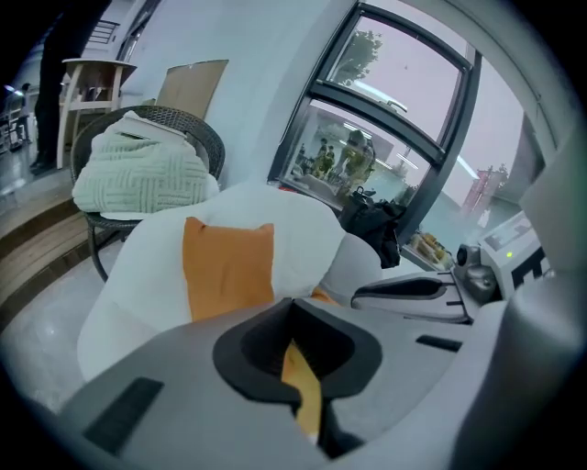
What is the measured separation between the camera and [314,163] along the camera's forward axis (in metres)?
0.87

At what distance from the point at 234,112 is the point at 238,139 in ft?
0.44

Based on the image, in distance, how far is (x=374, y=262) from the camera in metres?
0.47

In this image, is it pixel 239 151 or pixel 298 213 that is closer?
pixel 298 213

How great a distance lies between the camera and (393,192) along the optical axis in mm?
767

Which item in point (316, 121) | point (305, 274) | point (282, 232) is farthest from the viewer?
point (316, 121)

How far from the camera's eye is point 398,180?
0.72 metres

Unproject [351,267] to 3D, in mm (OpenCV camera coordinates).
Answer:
(210, 126, 458)

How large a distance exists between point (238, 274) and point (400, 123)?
1.00 metres

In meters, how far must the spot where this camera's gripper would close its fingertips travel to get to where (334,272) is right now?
0.39

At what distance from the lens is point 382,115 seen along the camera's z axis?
0.54 meters

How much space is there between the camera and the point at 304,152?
858 mm

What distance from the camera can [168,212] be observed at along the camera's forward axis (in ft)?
0.75

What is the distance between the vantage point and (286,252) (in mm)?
415

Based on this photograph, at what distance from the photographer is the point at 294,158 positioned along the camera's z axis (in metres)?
0.90

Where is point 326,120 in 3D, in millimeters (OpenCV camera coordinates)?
(213, -701, 719)

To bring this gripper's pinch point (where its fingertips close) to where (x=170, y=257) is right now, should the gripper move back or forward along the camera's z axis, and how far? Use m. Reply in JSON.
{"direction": "forward", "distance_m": 0.101}

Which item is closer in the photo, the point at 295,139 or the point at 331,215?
the point at 331,215

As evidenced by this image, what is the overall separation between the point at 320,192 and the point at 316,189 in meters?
0.03

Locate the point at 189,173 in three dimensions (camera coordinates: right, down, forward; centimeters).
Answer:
(-24.9, -14.1, 27.6)

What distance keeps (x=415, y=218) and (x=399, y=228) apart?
0.11 meters

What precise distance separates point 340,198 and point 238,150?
0.69 m

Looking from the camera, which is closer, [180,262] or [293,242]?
[180,262]

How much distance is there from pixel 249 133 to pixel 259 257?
554mm

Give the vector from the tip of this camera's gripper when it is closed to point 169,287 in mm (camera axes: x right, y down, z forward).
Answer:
(-237, 51, 87)

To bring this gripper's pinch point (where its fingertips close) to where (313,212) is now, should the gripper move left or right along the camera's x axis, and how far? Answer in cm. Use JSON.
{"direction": "right", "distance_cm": 6.2}

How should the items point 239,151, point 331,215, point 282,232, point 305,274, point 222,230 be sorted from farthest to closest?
point 239,151 > point 331,215 > point 305,274 > point 282,232 > point 222,230
